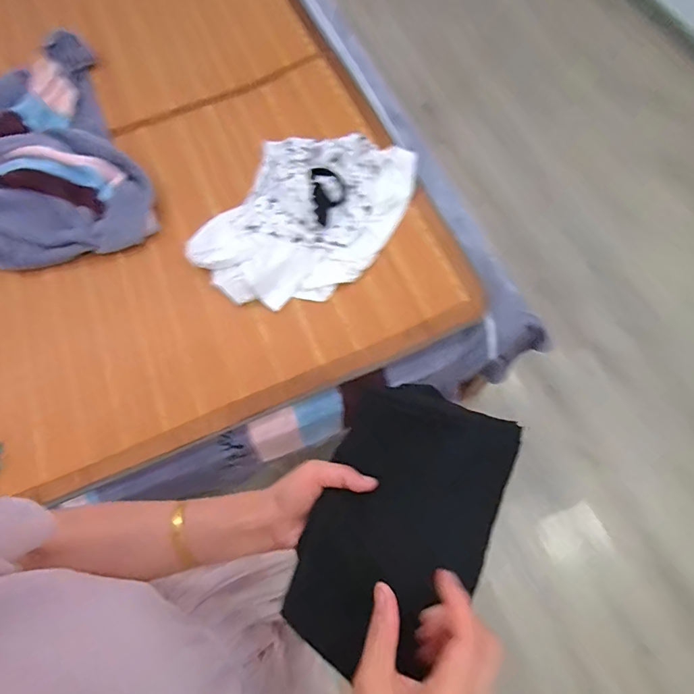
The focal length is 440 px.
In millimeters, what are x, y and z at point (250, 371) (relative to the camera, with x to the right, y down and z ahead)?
(-197, 50, 904)

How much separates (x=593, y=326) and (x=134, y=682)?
1583mm

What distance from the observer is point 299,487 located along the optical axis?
0.381 m

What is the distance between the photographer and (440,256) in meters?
0.951

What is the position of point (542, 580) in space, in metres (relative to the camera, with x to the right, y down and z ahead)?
(0.569, 0.680, 1.292)

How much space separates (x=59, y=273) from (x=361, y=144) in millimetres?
759

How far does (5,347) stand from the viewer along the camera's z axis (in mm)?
990

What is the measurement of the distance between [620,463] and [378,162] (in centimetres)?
109.4

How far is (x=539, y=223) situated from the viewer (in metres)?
1.753

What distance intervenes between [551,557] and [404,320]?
2.961 feet

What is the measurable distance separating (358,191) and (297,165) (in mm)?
174

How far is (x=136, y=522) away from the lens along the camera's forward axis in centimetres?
35.4

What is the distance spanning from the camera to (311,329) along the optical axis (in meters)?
0.941

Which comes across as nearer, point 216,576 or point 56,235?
point 216,576

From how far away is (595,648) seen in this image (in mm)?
1182

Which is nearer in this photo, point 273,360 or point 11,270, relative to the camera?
point 273,360

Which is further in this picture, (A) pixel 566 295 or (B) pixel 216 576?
(A) pixel 566 295

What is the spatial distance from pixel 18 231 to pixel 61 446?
0.491m

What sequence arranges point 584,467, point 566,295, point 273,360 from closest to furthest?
point 273,360 < point 584,467 < point 566,295

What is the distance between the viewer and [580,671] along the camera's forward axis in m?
1.173

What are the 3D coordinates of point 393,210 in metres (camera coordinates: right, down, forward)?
(0.107, -0.314, 1.023)

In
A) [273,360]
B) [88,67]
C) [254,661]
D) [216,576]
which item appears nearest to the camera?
[254,661]

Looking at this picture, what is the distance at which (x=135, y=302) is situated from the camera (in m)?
1.009
